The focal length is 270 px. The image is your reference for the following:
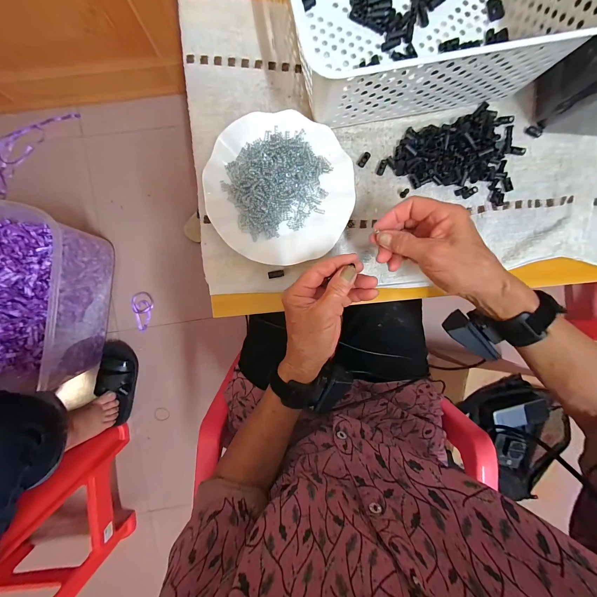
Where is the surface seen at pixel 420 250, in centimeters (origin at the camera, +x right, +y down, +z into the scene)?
(12.0, -4.7, 26.5)

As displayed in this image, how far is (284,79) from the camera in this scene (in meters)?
0.349

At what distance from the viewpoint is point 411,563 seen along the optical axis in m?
0.212

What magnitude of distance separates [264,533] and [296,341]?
0.574 ft

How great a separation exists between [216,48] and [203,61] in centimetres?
2.3

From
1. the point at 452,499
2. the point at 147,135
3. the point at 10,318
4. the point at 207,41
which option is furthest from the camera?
the point at 147,135

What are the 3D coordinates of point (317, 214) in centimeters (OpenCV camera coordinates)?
(2.5, -11.0, 35.5)

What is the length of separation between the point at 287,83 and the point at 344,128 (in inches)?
3.72

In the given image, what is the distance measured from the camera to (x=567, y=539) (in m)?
0.200

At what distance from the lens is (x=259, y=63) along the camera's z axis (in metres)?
0.348

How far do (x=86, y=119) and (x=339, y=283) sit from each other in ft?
3.236

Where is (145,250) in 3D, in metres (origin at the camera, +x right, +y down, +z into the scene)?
(-0.465, -0.145, 0.820)

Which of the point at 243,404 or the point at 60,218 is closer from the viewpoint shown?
the point at 243,404

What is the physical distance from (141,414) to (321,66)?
971 mm

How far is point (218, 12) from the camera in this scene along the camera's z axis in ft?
1.128

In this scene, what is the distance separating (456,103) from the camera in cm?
34.1

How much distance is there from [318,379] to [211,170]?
0.947ft

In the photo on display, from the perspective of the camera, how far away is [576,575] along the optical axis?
0.617 feet

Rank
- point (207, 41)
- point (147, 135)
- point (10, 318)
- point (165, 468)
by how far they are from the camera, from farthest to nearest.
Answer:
point (165, 468) → point (147, 135) → point (10, 318) → point (207, 41)

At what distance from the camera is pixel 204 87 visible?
0.347 m

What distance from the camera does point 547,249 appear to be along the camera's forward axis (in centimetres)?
37.0

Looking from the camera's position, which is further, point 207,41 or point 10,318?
point 10,318

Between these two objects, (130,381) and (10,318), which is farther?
(130,381)
